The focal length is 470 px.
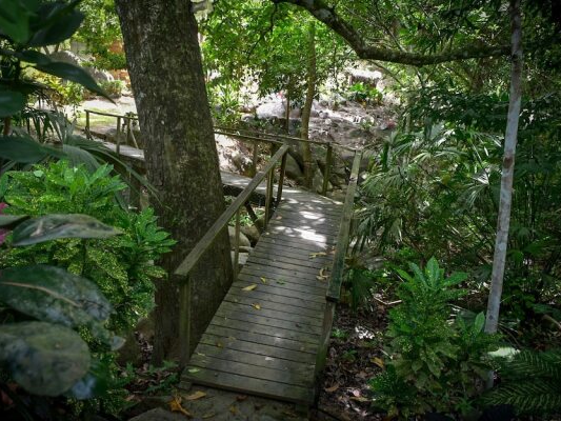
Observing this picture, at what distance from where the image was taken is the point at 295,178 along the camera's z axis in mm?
13748

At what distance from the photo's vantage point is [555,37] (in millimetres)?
3529

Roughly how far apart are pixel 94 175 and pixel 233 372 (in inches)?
79.6

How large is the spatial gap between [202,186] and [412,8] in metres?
5.35

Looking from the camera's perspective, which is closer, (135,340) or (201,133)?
(201,133)

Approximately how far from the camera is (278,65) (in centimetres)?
1104

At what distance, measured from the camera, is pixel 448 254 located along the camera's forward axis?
5.91 metres

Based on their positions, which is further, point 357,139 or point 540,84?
point 357,139

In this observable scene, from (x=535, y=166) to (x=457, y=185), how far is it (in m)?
2.33

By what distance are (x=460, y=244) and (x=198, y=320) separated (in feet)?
10.8

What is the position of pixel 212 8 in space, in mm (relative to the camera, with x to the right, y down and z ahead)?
(-779, -2292, 5313)

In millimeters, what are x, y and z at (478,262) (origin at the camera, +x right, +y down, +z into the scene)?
(2310, 609, 5563)

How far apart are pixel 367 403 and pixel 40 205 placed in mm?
3100

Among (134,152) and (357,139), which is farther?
(357,139)

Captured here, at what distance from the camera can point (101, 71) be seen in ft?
61.3

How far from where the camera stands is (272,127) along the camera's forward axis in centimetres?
1515

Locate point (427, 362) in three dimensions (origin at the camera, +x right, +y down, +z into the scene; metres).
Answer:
(0.88, 0.91, 2.84)

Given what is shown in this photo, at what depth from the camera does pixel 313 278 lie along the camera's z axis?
206 inches

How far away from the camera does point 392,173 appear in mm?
6188

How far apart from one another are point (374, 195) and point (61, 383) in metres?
5.91

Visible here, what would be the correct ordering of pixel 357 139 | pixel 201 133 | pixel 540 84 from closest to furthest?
1. pixel 201 133
2. pixel 540 84
3. pixel 357 139

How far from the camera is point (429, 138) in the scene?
5900 millimetres

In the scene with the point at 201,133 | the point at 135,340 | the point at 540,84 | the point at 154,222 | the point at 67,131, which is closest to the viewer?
the point at 154,222
